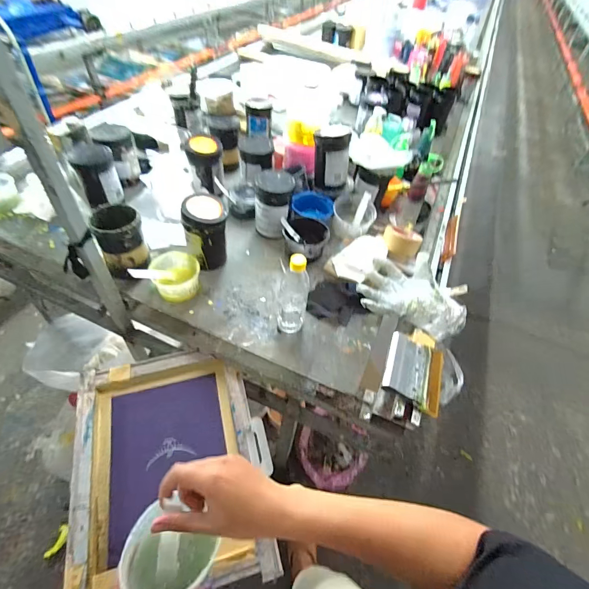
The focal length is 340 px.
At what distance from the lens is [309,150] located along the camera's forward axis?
107.4 centimetres

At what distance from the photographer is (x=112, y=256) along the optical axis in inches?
31.40

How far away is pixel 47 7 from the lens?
1.943m

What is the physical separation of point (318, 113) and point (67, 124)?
113.7cm

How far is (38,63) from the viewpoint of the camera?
198.3cm

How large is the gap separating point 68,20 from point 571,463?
11.653 ft

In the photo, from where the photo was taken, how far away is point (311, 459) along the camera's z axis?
1.250 meters

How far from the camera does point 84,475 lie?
705 millimetres

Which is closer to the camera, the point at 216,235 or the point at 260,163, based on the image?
the point at 216,235

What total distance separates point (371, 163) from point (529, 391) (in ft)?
4.978

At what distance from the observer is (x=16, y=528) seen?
1.224 meters

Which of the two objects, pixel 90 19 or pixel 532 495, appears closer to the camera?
pixel 532 495

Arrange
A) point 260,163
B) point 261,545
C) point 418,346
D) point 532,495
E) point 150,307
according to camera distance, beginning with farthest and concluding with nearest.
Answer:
point 532,495, point 260,163, point 150,307, point 418,346, point 261,545

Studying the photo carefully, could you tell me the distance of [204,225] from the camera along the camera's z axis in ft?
2.616

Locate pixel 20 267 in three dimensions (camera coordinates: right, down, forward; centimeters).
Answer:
(-84.0, -8.1, 103.7)

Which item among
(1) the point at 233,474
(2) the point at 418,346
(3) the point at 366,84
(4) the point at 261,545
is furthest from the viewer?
(3) the point at 366,84

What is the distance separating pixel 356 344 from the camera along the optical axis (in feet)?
2.662

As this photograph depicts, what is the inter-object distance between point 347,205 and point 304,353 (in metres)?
0.553

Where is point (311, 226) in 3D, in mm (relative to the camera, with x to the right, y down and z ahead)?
(52, -213, 1064)

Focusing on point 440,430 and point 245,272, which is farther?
point 440,430

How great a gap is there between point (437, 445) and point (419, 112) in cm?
155.0

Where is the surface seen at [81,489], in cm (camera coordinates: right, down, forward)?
(-43.4, 39.7, 68.8)

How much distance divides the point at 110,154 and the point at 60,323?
29.42 inches
